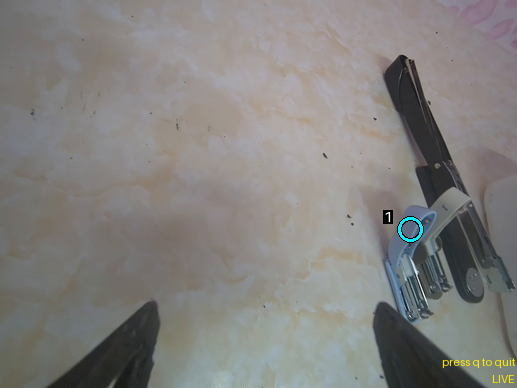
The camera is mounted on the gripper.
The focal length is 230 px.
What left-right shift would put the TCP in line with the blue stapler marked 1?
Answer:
12.7cm to the right.
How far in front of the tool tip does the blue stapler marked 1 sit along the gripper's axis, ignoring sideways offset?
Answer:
9.2cm.
